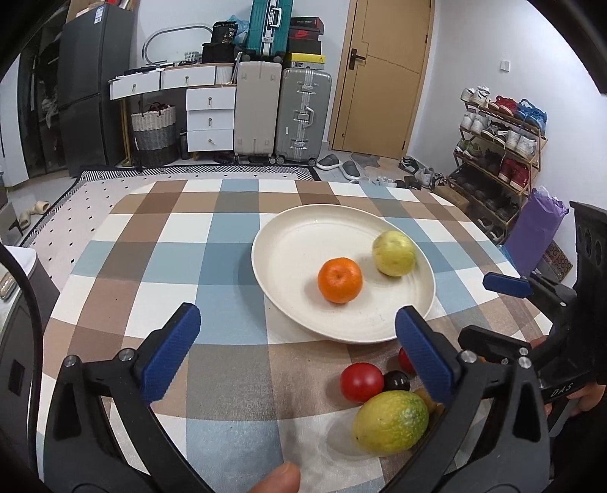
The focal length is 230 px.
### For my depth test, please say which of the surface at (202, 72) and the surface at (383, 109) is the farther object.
surface at (383, 109)

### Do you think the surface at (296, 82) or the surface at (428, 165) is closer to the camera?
surface at (296, 82)

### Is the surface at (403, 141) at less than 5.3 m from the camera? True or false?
true

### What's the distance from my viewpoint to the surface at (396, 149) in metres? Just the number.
2.24

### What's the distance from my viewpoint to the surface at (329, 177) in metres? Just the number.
1.60

